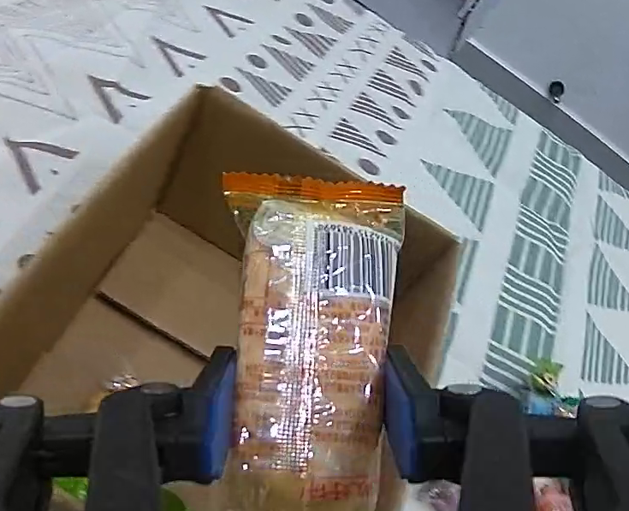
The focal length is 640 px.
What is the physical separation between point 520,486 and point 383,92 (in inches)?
19.56

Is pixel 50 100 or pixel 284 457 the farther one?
pixel 50 100

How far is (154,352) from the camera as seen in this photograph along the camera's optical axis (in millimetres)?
304

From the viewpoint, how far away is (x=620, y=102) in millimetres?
1472

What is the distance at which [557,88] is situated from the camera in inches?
59.60

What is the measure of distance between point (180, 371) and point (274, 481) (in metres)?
0.184

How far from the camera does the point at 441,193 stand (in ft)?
1.622

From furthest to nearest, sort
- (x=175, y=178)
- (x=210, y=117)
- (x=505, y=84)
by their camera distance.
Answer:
(x=505, y=84) → (x=175, y=178) → (x=210, y=117)

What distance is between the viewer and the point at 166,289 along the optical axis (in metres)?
0.324

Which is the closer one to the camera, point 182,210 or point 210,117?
point 210,117

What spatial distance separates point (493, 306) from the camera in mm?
448

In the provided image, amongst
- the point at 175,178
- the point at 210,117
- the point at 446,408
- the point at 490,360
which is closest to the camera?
the point at 446,408

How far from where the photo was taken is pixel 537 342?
44.0cm

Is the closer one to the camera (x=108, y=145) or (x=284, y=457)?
(x=284, y=457)

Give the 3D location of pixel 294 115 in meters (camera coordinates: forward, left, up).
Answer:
(0.475, 0.015, 0.106)

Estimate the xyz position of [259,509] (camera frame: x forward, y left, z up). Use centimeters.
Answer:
(12.8, 1.2, -5.5)

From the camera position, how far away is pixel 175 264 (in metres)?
0.336

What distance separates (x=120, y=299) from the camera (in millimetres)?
306

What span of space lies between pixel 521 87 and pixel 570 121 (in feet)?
0.526

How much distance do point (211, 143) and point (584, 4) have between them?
1.359 metres

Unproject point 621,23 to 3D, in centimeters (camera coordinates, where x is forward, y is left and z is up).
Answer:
(133.4, -74.5, 54.7)

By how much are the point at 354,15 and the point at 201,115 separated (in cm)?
33.9

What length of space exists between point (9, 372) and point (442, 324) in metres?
0.181
